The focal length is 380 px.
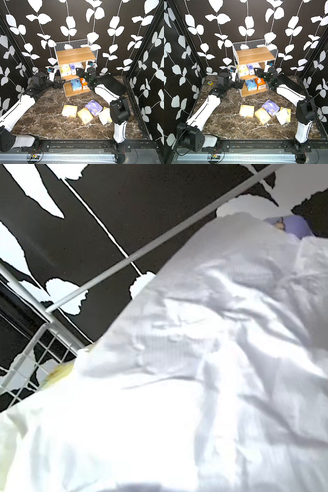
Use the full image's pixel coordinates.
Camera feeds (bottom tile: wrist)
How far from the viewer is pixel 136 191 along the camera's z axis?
366 mm

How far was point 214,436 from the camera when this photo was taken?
98 millimetres

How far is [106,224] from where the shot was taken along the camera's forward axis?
426 mm

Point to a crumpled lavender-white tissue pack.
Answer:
(226,411)

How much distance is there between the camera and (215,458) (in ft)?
0.311

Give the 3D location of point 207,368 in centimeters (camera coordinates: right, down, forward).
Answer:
(1.3, 1.1, 11.0)

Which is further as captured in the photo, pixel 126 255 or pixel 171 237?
pixel 126 255

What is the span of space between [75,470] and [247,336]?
2.30 inches

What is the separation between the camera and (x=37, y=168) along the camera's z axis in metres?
0.419

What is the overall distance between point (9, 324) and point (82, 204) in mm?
338

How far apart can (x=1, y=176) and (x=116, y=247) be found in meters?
0.147

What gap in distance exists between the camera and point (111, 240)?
0.442m

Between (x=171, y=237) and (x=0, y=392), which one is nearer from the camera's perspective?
(x=171, y=237)

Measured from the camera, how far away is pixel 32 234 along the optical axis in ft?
1.694

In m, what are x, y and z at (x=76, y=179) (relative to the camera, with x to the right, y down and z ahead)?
(-0.084, -0.139, 0.399)

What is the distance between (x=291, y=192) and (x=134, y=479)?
9.67 inches

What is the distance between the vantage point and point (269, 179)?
0.282 meters
